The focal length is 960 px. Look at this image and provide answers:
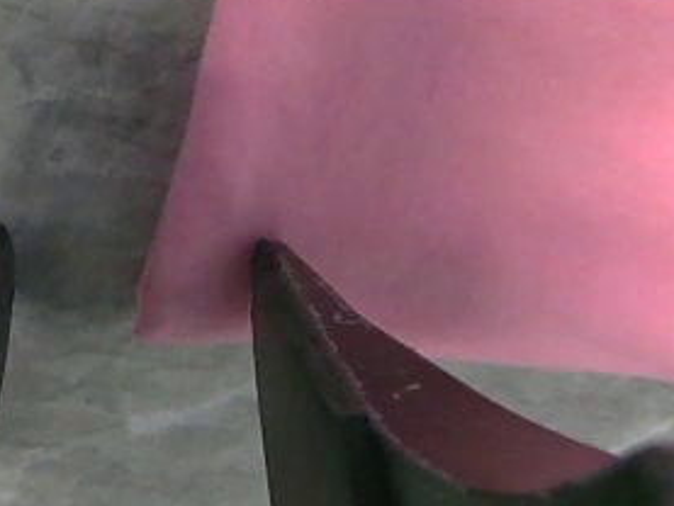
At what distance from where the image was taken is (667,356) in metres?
0.17

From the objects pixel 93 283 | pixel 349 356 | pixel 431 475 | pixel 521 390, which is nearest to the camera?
pixel 431 475

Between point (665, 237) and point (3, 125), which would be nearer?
point (3, 125)

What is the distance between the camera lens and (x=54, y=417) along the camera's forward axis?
0.563 feet

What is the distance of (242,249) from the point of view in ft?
0.49

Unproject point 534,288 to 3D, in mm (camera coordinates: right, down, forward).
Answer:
(30, 5, 158)

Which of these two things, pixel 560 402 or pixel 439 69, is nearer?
pixel 439 69

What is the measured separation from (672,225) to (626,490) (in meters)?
0.12

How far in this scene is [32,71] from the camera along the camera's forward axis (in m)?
0.13

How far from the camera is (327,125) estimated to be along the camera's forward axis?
138 millimetres

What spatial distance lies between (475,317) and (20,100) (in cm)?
8.0

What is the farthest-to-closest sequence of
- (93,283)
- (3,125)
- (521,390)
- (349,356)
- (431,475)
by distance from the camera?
1. (521,390)
2. (93,283)
3. (3,125)
4. (349,356)
5. (431,475)

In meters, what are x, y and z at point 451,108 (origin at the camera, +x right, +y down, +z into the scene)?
(0.016, -0.021, 0.138)

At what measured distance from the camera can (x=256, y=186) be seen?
0.466ft

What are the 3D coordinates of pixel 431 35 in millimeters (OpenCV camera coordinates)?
(13, -30, 131)

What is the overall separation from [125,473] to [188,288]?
0.167 feet

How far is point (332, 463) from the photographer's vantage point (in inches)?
3.21

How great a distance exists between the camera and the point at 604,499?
4.1 centimetres

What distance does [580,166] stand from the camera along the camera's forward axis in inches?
5.76

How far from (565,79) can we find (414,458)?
0.08m

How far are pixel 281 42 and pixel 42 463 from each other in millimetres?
98

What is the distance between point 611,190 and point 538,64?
0.03 meters

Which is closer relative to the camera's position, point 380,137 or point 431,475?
point 431,475
